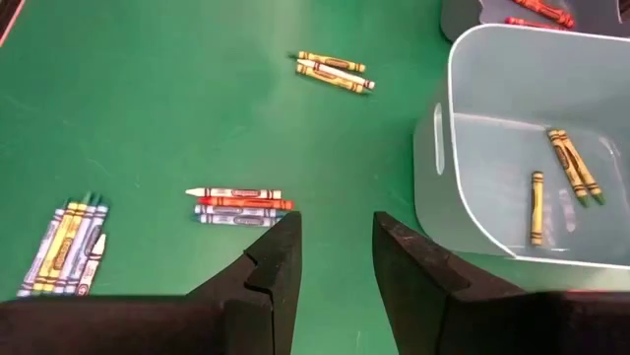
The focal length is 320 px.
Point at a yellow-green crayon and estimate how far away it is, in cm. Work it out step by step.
Location: (536, 177)
Edge pixels: (536, 245), (537, 172)
Size in pixels = √((537 - 536)² + (245 - 172)²) = 73 px
True size ≈ 7.8 cm
Depth = focal length × true size / size in pixels = 320 × 7.8 / 73 = 34.2 cm
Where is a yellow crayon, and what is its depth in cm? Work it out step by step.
Location: (592, 185)
Edge pixels: (558, 130), (603, 203)
Size in pixels = √((603 - 558)² + (203 - 130)²) = 86 px
True size ≈ 8.9 cm
Depth = focal length × true size / size in pixels = 320 × 8.9 / 86 = 33.1 cm
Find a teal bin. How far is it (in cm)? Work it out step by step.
Location: (536, 79)
Edge pixels: (521, 28), (521, 259)
Size in pixels = 259 - 28 = 231 px
True size ≈ 21.7 cm
Depth = focal length × true size / size in pixels = 320 × 21.7 / 231 = 30.1 cm
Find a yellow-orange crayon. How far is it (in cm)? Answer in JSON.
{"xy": [329, 60], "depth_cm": 37.1}
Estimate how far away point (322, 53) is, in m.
0.382
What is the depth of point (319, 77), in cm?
36.6
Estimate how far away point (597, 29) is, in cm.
38.7
